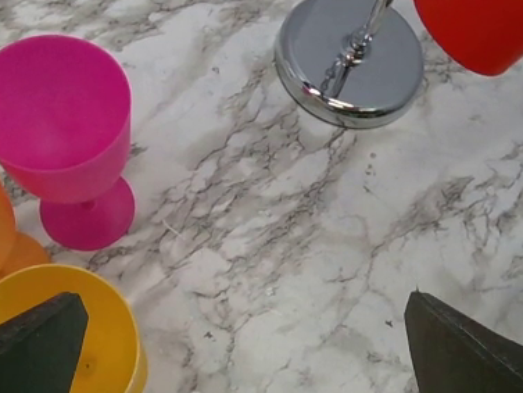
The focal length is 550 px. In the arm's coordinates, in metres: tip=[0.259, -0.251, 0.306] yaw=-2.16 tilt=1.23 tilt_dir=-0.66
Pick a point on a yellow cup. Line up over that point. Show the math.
Yellow cup: pixel (113, 367)
Going straight down, the gripper lands at: (188, 389)
Offset right in the picture ~ -0.057 m
Offset up in the picture ~ 0.014 m
Picture right, in the arm's axes = (cos(yaw), sin(yaw)) = (cos(-2.16), sin(-2.16)) = (-0.556, -0.831)
Picture up, in the arm's axes = (-sin(yaw), cos(yaw)) = (0.831, -0.556)
Move = offset right * picture right + offset up * picture up = -0.057 * (-0.556, -0.831) + 0.014 * (0.831, -0.556) = (0.043, 0.040) m
New position = tip + move = (0.259, -0.251) + (0.043, 0.040) = (0.302, -0.211) m
Distance to move = sqrt(0.043**2 + 0.040**2) = 0.059 m
Already lined up (within 0.02 m)? 0.059 >= 0.02, so no
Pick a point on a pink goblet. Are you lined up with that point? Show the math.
Pink goblet: pixel (50, 100)
Going straight down, the gripper lands at: (188, 389)
Offset right in the picture ~ -0.099 m
Offset up in the picture ~ 0.161 m
Picture right, in the arm's axes = (cos(yaw), sin(yaw)) = (cos(-2.16), sin(-2.16)) = (-0.556, -0.831)
Picture up, in the arm's axes = (-sin(yaw), cos(yaw)) = (0.831, -0.556)
Move = offset right * picture right + offset up * picture up = -0.099 * (-0.556, -0.831) + 0.161 * (0.831, -0.556) = (0.189, -0.007) m
New position = tip + move = (0.259, -0.251) + (0.189, -0.007) = (0.448, -0.258) m
Distance to move = sqrt(0.189**2 + (-0.007)**2) = 0.189 m
Lined up (within 0.02 m)? 0.189 >= 0.02, so no
